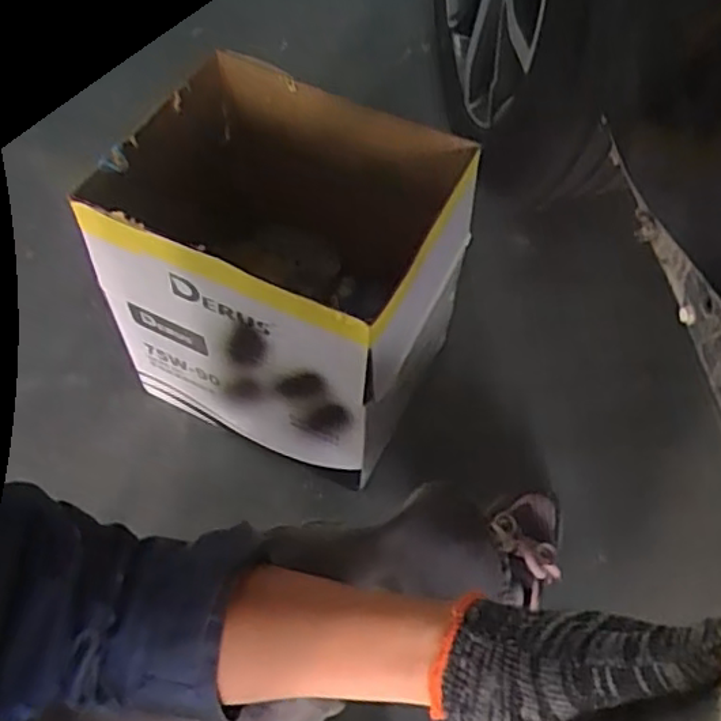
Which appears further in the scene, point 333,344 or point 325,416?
point 325,416

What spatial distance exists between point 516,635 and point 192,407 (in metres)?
0.752

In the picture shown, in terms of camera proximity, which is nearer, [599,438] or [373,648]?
[373,648]

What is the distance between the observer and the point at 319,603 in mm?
408

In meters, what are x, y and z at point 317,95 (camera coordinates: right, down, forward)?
(-0.049, -0.303, 0.880)

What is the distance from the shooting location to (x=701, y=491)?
3.027ft

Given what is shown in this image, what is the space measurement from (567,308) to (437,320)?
0.796 feet

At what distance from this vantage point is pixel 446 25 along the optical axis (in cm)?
129.0

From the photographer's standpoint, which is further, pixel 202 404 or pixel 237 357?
pixel 202 404

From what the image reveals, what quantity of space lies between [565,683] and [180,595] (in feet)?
0.688

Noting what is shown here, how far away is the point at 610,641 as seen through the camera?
313 mm

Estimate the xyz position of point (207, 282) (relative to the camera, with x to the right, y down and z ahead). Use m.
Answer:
(-0.152, -0.078, 0.761)

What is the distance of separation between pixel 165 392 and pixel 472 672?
2.497ft

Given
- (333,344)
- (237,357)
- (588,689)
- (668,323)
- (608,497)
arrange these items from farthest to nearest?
(668,323) → (608,497) → (237,357) → (333,344) → (588,689)

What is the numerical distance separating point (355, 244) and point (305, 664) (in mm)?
633

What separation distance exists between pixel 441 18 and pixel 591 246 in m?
0.501

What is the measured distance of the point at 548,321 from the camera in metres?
1.168

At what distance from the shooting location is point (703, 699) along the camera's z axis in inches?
11.19

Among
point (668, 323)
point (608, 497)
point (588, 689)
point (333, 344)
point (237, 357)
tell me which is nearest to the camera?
point (588, 689)

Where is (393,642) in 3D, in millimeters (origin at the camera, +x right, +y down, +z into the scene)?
(17, 141, 382)

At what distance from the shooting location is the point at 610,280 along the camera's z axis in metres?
1.068

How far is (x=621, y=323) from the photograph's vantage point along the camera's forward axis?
1.108 meters

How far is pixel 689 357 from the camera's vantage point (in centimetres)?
109.0
